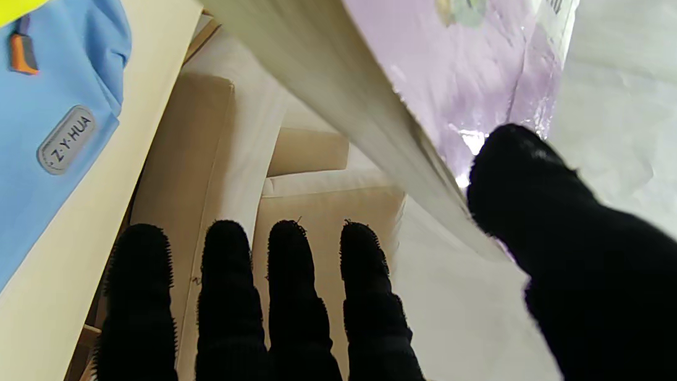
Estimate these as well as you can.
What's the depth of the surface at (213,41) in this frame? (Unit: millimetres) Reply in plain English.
The distance from the camera to the surface at (213,41) is 621mm.
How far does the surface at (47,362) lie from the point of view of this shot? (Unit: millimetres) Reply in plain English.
The surface at (47,362) is at a depth of 325mm.
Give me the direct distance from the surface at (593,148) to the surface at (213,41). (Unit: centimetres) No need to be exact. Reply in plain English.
Measured in 3D, the distance from the surface at (593,148) to the surface at (213,41) is 69cm.
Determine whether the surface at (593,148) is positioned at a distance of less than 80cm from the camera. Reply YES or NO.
YES.
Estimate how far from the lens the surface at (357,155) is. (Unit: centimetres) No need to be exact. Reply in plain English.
The surface at (357,155) appears at a camera distance of 54cm.
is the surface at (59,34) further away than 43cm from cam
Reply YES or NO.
NO.
